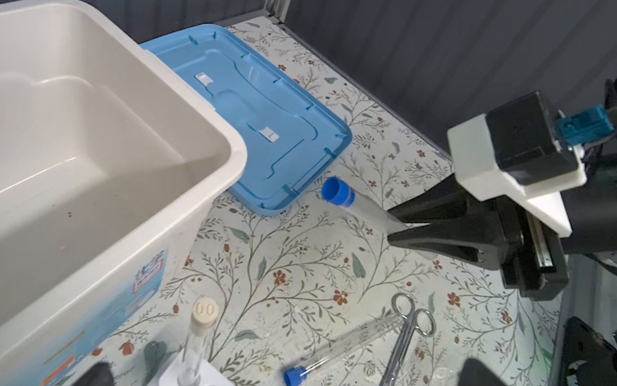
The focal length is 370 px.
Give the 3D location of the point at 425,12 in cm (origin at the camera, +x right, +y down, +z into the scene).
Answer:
(21.0, -30.6, 66.6)

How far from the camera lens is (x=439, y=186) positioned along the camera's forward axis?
0.268 meters

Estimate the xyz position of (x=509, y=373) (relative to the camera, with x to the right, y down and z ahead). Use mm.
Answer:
(235, 198, 466)

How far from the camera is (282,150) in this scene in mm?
538

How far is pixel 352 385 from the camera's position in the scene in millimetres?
388

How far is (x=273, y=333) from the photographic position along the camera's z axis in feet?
1.277

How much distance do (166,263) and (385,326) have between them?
262 millimetres

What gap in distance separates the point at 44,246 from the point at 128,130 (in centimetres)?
13.5

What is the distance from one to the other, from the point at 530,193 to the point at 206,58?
1.761ft

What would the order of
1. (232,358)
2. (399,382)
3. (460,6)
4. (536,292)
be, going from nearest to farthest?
(536,292) < (232,358) < (399,382) < (460,6)

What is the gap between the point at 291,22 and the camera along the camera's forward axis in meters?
0.839

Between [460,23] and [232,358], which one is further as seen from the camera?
[460,23]

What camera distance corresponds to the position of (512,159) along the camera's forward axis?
0.175m

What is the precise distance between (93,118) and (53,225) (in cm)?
11.0

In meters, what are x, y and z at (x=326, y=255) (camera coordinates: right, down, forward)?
(0.021, 0.072, 0.468)

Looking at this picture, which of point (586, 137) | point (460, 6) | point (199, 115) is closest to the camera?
point (586, 137)

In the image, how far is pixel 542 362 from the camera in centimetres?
49.4

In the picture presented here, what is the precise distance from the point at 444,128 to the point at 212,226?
1.717 ft

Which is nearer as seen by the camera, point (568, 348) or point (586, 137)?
point (586, 137)

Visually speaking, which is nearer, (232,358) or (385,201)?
(232,358)

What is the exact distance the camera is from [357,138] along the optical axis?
629 millimetres

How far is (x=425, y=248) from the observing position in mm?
284

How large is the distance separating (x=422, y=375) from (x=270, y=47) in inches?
22.21
